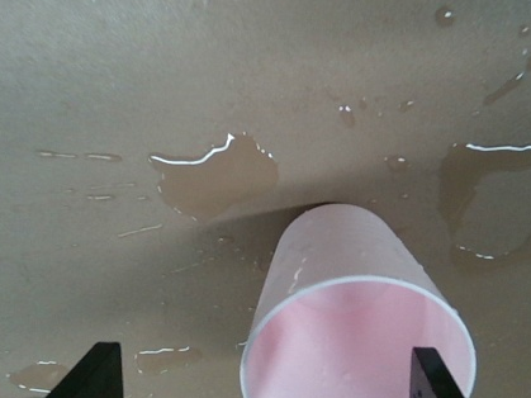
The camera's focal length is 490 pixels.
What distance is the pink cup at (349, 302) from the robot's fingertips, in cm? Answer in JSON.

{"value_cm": 8.5}

